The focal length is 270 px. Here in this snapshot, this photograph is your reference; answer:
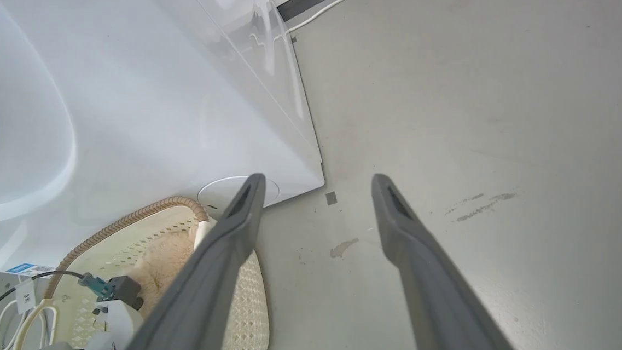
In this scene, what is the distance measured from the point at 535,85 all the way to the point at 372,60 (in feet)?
0.887

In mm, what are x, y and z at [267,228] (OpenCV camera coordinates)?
(-73, 88, 450)

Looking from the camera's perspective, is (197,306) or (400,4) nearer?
(197,306)

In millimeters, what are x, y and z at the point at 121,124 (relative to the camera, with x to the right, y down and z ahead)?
(-170, -46, 234)

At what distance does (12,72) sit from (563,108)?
23.65 inches

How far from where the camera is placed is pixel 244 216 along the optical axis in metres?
0.085

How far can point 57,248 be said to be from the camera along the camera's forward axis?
1.379 feet

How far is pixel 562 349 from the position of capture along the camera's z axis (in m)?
0.259

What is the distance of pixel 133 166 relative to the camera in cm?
28.6

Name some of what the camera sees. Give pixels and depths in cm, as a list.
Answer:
- white washing machine (127,81): 20.2 cm

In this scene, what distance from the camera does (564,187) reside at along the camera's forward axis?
31.8cm

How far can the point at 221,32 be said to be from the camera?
9.11 inches

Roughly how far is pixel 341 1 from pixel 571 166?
1.921 feet

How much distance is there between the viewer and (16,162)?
0.895 ft

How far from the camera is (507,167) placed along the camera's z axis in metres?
0.352

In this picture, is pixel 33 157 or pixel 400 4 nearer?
pixel 33 157

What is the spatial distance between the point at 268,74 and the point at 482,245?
33.7 centimetres

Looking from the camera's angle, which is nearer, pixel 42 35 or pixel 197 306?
pixel 197 306
